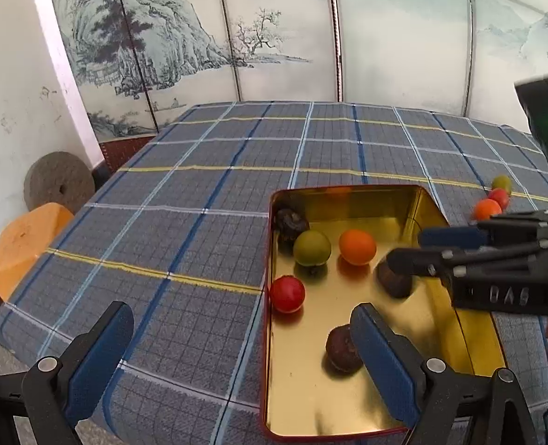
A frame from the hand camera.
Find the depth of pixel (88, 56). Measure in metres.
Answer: 1.112
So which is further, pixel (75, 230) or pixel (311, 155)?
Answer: pixel (311, 155)
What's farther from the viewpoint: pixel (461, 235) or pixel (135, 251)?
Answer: pixel (135, 251)
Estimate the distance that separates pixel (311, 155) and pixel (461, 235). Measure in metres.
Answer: 0.312
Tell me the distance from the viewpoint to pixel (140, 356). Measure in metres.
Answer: 0.214
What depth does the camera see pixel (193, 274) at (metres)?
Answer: 0.287
